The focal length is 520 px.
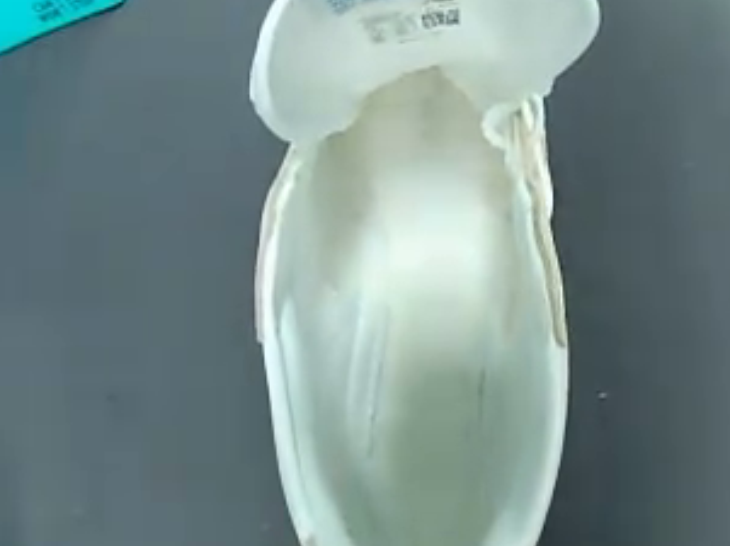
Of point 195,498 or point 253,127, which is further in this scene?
point 253,127

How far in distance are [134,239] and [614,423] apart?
0.842 feet

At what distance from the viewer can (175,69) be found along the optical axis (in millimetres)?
284

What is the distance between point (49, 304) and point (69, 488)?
0.329 feet

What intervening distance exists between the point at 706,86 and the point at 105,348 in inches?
14.56

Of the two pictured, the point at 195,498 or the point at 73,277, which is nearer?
the point at 195,498

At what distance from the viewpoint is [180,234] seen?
25.2 cm

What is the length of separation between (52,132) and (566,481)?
0.365 m

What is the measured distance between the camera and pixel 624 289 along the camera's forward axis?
0.728ft

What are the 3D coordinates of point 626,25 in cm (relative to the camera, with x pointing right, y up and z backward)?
(15.0, 16.6, -26.7)

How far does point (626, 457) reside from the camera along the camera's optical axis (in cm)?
20.0

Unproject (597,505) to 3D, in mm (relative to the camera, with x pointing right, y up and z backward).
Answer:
(104, -102, -196)

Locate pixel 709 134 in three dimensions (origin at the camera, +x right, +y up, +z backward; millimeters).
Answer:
(189, 93, -242)

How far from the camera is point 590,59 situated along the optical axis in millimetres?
260

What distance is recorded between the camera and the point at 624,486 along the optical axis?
0.197 metres

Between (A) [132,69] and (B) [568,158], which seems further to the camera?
(A) [132,69]

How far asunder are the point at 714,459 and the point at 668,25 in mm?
270

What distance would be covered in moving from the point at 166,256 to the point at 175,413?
3.09 inches

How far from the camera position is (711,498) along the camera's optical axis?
189 mm

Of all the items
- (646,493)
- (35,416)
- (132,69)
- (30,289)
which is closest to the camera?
(646,493)

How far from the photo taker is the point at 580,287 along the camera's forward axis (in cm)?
22.4

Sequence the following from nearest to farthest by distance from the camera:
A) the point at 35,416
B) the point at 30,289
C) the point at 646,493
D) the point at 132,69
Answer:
1. the point at 646,493
2. the point at 35,416
3. the point at 30,289
4. the point at 132,69

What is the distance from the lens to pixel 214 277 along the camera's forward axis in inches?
9.58
